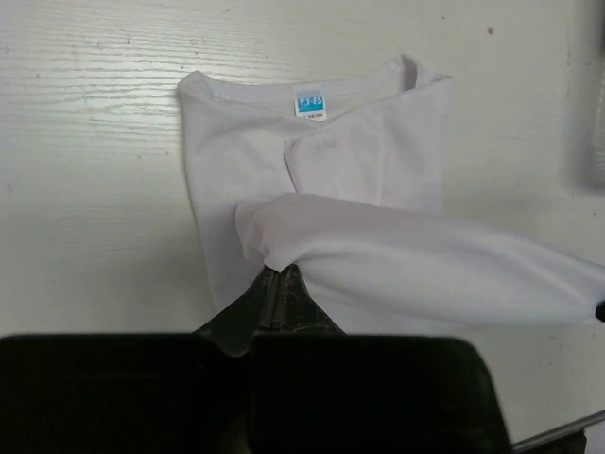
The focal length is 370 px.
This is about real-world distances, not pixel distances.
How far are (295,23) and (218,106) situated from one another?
0.09 meters

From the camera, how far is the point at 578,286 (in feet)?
0.70

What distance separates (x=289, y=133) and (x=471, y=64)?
0.632 feet

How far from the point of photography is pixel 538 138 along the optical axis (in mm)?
389

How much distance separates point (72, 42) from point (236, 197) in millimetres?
142

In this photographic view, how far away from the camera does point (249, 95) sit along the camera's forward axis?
27.1cm

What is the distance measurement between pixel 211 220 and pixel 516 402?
449mm

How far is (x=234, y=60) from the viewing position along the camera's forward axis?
10.43 inches

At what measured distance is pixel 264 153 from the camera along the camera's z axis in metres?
0.28

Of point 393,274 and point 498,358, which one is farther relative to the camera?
point 498,358

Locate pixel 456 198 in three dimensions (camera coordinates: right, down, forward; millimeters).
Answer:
(158, -32, 364)

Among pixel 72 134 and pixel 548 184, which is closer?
pixel 72 134

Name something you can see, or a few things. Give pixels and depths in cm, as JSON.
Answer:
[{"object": "blue label", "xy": [311, 104], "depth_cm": 28.8}]

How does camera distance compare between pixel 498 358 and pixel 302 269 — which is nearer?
pixel 302 269

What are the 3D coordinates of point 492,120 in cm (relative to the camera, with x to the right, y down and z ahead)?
(19.4, -10.8, 36.2)

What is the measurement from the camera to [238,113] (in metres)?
0.27

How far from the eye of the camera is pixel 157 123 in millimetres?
255

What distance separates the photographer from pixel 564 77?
387 millimetres
